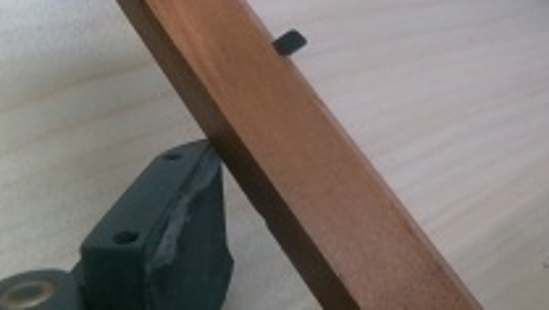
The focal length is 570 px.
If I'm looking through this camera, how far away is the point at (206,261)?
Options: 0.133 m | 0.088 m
0.088 m
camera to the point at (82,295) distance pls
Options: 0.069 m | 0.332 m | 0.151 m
0.069 m
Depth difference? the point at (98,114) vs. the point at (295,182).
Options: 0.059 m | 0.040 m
0.059 m
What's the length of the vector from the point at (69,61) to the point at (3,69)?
0.015 m
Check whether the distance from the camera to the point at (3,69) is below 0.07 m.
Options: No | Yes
No
